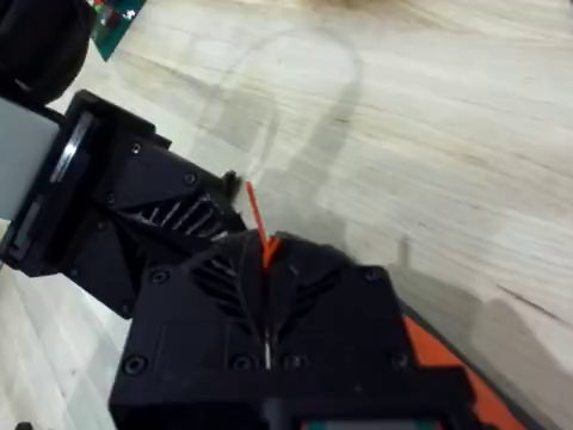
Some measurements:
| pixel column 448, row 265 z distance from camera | 257 millimetres |
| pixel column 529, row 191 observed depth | 243 millimetres |
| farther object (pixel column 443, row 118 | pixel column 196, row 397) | pixel column 443, row 118 |
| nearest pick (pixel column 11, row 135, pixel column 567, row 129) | pixel column 11, row 135 |
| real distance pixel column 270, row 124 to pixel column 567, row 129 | 216 millimetres |
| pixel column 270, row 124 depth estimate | 377 millimetres |
